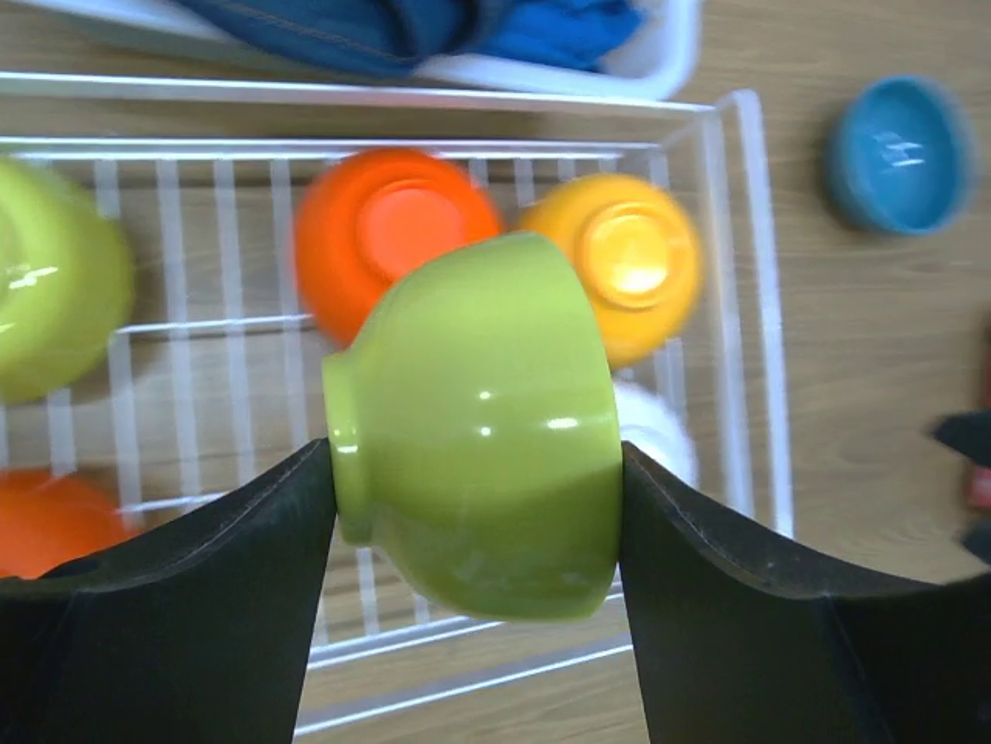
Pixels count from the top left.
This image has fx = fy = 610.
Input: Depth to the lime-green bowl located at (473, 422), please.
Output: 0.13 metres
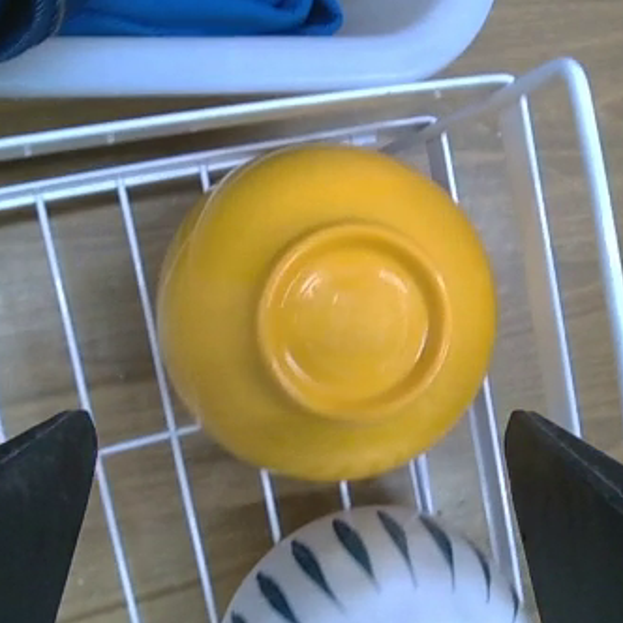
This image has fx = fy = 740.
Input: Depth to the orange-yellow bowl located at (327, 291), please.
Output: 0.19 metres
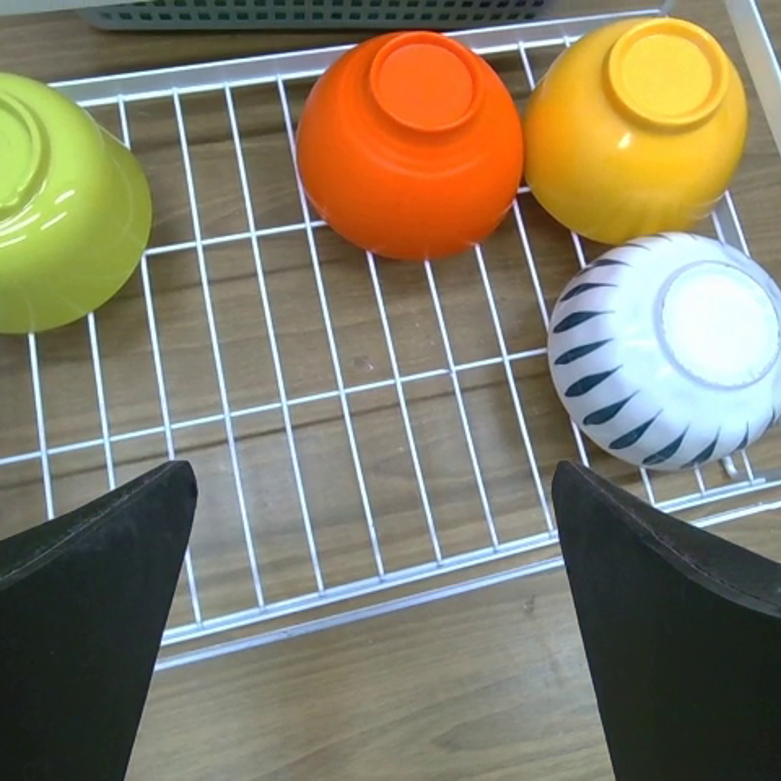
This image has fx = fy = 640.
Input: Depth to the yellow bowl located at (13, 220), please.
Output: 0.24 metres
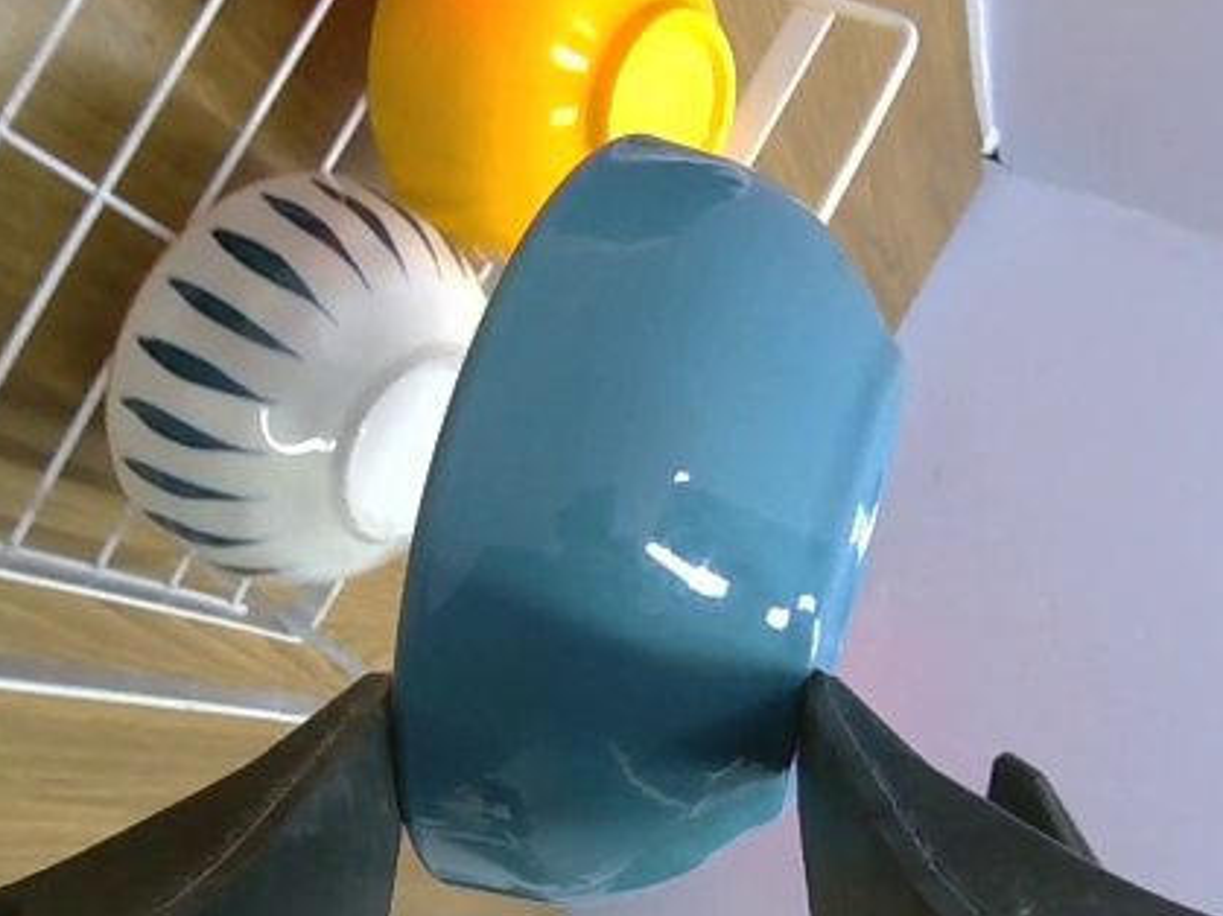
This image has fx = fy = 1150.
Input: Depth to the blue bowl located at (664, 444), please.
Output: 0.13 metres
